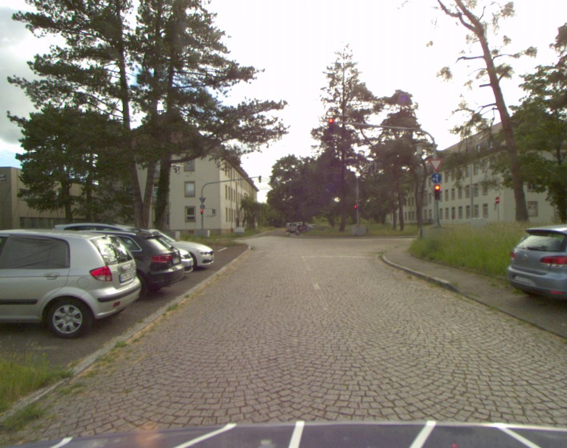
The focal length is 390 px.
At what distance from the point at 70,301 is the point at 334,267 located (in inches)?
385

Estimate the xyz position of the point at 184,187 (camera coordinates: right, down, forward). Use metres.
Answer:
(-13.42, -4.99, 54.59)

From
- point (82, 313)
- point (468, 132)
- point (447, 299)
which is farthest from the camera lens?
point (468, 132)

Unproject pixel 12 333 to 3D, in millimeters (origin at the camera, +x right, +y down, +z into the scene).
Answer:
(-3632, 1470, 5398)

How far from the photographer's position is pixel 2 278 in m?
5.42

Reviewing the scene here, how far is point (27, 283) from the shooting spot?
5402 mm

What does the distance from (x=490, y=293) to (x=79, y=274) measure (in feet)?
25.8

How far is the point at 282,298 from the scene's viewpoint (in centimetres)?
869

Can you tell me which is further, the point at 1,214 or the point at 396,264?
the point at 1,214

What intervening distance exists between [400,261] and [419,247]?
2707 millimetres

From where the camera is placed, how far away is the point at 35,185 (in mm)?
49473

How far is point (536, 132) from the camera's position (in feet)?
98.8

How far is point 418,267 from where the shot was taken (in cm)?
1299

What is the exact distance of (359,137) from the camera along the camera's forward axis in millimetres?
44037

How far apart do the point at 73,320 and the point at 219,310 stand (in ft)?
9.56

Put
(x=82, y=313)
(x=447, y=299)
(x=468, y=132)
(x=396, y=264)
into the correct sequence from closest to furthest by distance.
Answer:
(x=82, y=313) < (x=447, y=299) < (x=396, y=264) < (x=468, y=132)

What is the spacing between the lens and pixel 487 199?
192 feet

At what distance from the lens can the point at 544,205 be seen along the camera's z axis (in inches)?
2107

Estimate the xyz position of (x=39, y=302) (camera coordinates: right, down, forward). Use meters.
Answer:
(-3.26, 1.05, 5.37)

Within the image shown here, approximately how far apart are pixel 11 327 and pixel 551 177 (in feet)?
107

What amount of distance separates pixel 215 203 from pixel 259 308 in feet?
157

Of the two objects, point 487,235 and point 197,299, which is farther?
point 487,235

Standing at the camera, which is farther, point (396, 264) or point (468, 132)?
point (468, 132)
